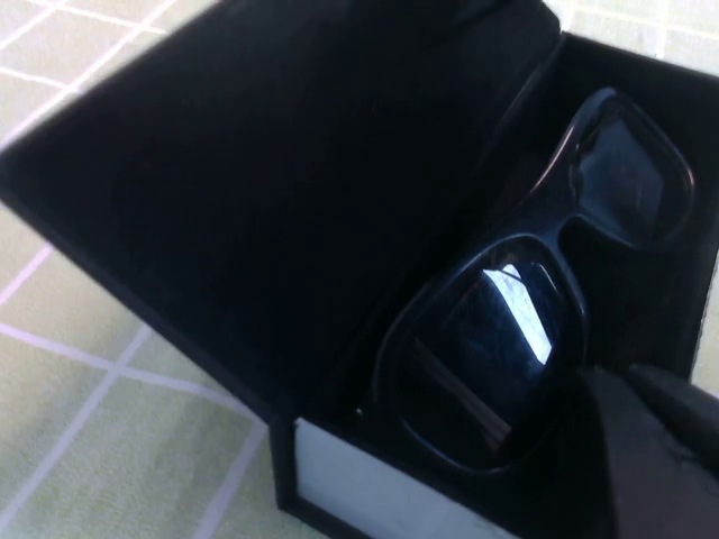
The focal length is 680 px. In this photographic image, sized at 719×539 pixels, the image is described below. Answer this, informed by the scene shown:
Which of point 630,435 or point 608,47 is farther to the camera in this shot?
point 608,47

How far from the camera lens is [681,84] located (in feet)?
0.654

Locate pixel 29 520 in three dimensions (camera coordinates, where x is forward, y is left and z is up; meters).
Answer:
(0.143, 0.068, -0.051)

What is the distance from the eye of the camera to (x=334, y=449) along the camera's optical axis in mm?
119

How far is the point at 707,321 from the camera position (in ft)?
0.633

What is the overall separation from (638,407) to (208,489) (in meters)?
0.091

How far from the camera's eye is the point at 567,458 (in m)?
0.108

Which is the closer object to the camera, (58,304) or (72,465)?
(72,465)

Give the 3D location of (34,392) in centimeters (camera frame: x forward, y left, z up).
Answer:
(16.2, 7.6, -2.7)

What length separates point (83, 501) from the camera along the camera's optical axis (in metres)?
0.146

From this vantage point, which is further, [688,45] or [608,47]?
[688,45]

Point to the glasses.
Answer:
[507,336]

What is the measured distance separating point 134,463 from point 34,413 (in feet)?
0.092

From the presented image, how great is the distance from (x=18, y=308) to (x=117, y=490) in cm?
6.1

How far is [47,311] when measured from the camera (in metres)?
0.178

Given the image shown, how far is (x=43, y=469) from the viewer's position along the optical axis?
0.150 metres

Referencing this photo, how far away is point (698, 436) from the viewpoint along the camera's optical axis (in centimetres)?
9.4
